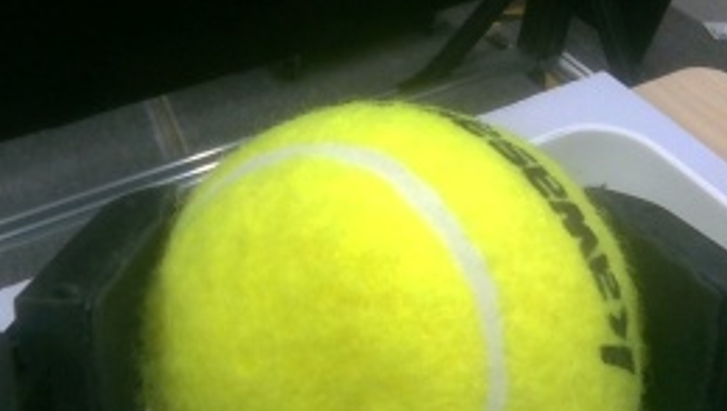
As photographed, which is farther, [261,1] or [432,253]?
[261,1]

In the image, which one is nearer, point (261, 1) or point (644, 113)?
point (644, 113)

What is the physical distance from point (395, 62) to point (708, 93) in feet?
3.714

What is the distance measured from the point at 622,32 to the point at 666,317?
141.9cm

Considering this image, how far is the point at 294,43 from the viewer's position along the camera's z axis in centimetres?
124.4

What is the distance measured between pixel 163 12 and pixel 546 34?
2.933ft

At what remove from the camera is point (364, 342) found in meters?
0.067

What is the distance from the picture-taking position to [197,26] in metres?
1.088

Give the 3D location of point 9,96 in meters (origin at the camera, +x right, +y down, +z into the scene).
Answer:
(-0.612, -0.188, 1.001)

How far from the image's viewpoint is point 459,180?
7.4cm

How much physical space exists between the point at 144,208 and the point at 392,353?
45 mm

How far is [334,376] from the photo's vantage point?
68 mm

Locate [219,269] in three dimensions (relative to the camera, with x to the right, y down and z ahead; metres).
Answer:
(-0.018, 0.008, 0.074)

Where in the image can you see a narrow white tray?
(711, 188)

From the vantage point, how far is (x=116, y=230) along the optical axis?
0.268ft

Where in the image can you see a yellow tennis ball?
(390, 320)

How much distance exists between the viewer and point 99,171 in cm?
119.5

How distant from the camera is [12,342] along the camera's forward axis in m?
0.065
